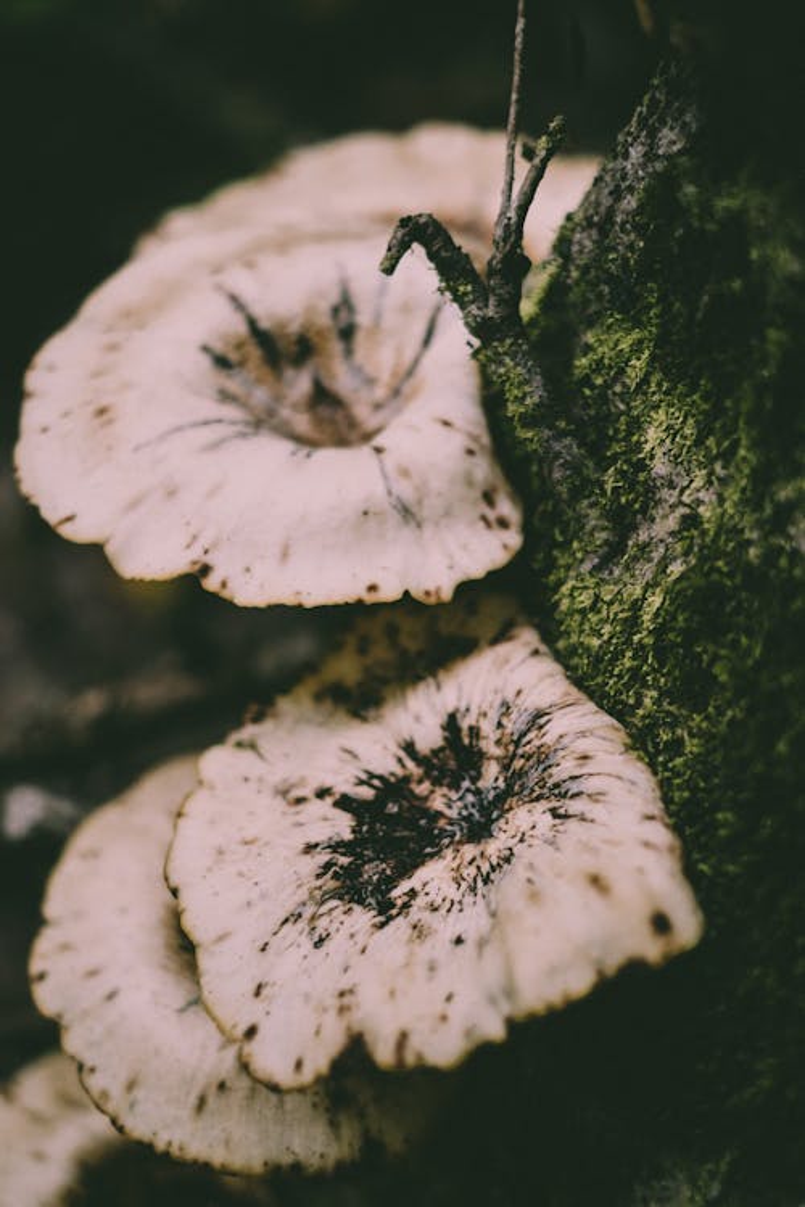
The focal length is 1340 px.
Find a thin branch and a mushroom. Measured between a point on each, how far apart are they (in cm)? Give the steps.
Thin branch: at (536, 173), depth ≈ 21.0 cm
Mushroom: at (419, 852), depth ≈ 22.0 cm
Offset in the image plane ≈ 11.0 cm
Depth offset = 22.0 − 21.0 = 1.0 cm
Distance = √(offset in the image plane² + depth offset²) = √(11.0² + 1.0²) = 11.0 cm
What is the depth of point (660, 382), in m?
0.22
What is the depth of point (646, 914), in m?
0.18
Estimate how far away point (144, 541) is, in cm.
22.5
